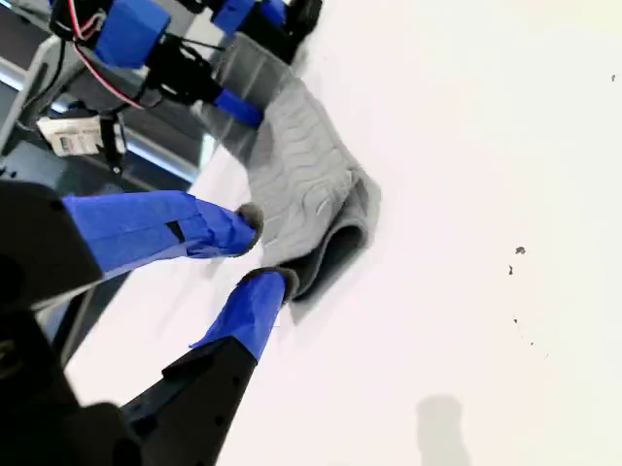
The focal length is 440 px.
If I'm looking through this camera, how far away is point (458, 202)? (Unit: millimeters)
210 millimeters

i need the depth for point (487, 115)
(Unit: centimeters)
22.3 centimeters

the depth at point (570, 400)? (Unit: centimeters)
13.5 centimeters

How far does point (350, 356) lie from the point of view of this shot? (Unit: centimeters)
21.8 centimeters

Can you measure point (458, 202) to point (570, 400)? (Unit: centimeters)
10.1 centimeters

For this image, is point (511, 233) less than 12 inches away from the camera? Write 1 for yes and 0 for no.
1

